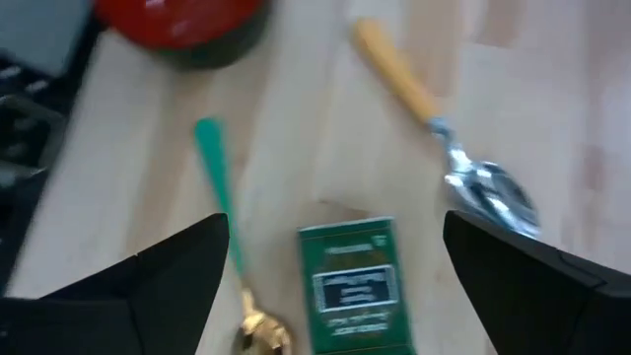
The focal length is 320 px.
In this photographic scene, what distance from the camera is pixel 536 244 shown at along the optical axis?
79 mm

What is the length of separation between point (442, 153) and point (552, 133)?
8.0cm

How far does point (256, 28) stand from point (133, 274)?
173mm

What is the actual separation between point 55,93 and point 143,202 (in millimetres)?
108

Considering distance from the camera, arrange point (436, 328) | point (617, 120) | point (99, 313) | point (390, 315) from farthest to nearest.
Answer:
point (617, 120) > point (436, 328) > point (390, 315) > point (99, 313)

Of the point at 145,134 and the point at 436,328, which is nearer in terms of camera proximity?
the point at 436,328

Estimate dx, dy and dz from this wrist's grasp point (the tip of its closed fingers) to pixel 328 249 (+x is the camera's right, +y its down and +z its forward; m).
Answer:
(-0.002, 0.024, 0.075)

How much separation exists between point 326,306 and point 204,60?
0.163 meters

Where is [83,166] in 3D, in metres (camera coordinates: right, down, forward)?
(-0.168, -0.007, 0.232)

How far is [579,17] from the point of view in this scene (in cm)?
24.1

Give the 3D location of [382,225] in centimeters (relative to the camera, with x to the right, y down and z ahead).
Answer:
(3.9, 2.8, 18.5)

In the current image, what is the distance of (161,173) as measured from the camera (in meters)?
0.229

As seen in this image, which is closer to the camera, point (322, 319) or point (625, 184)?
point (322, 319)

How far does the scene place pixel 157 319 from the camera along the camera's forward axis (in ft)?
0.217

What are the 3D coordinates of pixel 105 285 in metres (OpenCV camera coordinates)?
(-0.040, 0.021, 0.061)

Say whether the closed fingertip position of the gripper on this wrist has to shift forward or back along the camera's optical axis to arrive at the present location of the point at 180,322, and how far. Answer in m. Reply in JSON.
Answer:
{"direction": "back", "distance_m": 0.034}

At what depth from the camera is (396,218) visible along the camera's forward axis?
217mm

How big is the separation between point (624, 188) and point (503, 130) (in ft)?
0.285

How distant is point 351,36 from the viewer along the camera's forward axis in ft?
0.802

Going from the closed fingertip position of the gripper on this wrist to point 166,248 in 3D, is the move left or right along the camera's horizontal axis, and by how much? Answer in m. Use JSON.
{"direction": "left", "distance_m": 0.046}

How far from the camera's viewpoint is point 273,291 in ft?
0.692

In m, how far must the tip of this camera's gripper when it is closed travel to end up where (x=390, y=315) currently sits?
0.095

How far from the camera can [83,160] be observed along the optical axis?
9.18 inches

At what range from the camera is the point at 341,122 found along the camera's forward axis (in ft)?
0.760

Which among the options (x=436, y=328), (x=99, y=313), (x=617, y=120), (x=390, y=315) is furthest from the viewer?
(x=617, y=120)

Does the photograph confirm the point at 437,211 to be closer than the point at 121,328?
No

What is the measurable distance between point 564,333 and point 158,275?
0.083 meters
